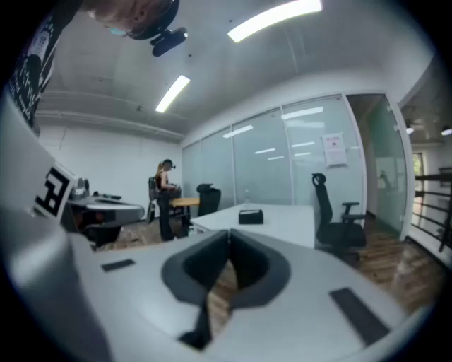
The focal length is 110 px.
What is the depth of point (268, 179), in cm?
175.3
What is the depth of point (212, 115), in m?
2.67
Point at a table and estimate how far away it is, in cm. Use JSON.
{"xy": [289, 220], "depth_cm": 78.0}
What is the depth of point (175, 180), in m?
3.53
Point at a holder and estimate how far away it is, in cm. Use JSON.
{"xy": [251, 216], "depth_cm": 81.0}
